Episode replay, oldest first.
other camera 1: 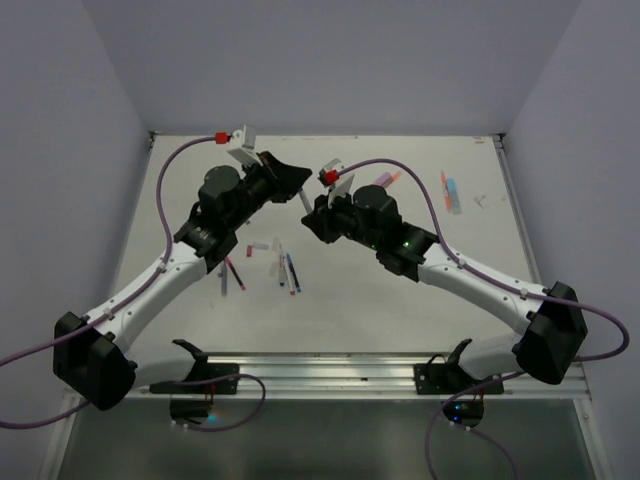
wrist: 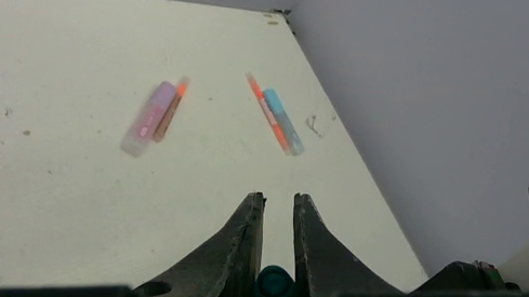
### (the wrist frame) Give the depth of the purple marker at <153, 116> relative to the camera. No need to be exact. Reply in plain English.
The camera sees the purple marker at <153, 116> at a depth of 52 centimeters.

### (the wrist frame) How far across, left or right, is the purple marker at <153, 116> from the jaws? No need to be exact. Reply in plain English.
The lateral shift required before the jaws line up with the purple marker at <153, 116> is 18 centimeters left.

